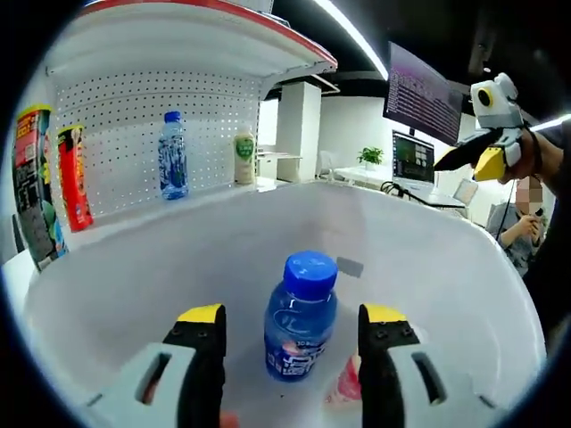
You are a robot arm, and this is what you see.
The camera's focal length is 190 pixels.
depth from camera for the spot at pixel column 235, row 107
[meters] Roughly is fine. 0.50
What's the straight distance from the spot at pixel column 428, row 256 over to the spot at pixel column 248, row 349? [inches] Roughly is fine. 12
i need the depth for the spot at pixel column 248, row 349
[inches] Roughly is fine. 9
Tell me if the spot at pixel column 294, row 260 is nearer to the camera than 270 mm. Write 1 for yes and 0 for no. 1
